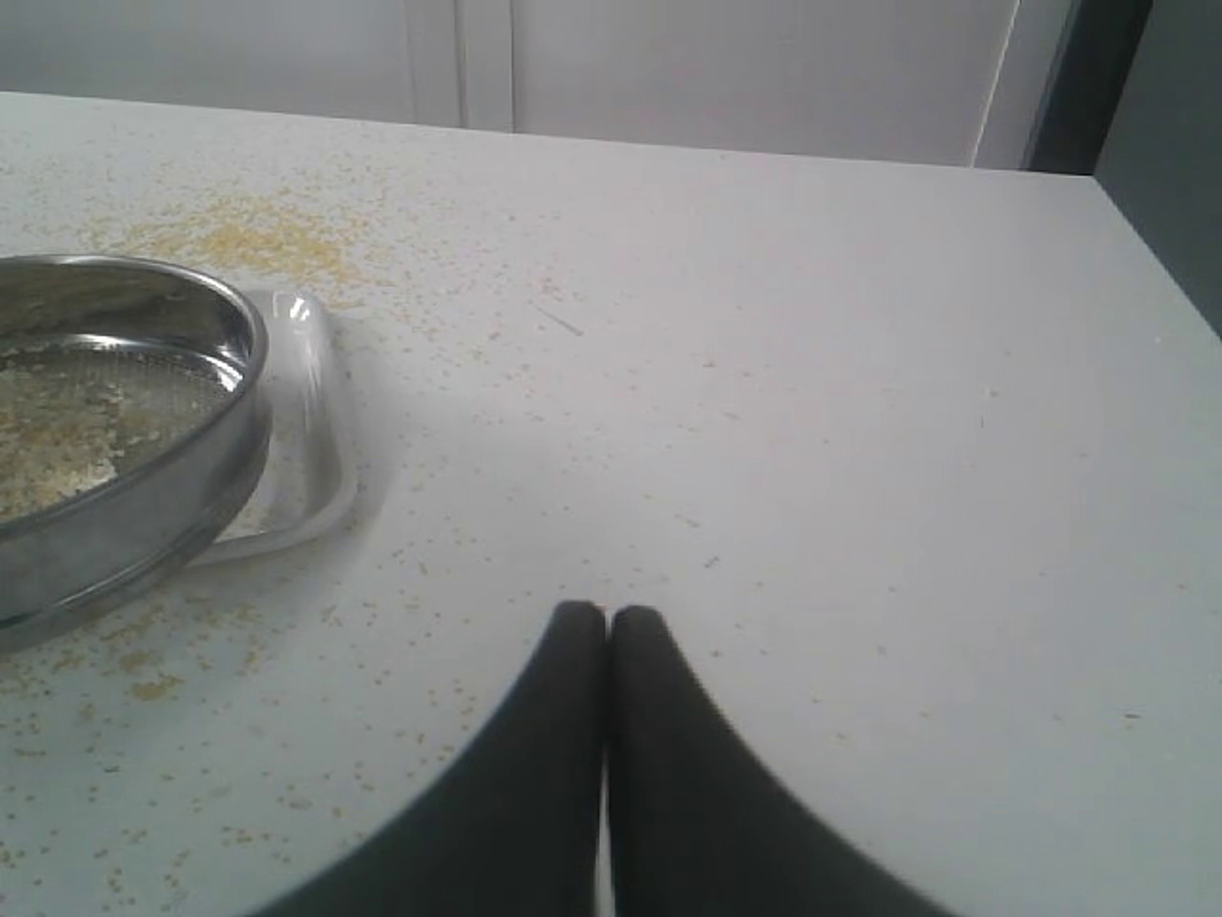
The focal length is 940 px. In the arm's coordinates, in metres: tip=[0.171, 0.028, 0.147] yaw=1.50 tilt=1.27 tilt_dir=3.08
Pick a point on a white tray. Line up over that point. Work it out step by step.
White tray: pixel (302, 495)
Going straight down, the gripper lands: below the picture
Error right in the picture ≈ -0.123 m
Error up in the picture ≈ 0.204 m
Picture right, in the arm's axes = (cos(yaw), sin(yaw)) = (cos(1.50), sin(1.50)) = (0.071, 0.997)
Picture up, in the arm's axes = (-sin(yaw), cos(yaw)) = (-0.997, 0.071)
Move = error right · picture right + error up · picture up = -0.123 · (0.071, 0.997) + 0.204 · (-0.997, 0.071) = (-0.212, -0.108) m
Target = tip + move = (0.171, 0.028) + (-0.212, -0.108) = (-0.041, -0.080) m
Length of the move = √((-0.212)² + (-0.108)²) = 0.238 m
Already lined up (within 0.02 m)? 0.238 ≥ 0.02, so no
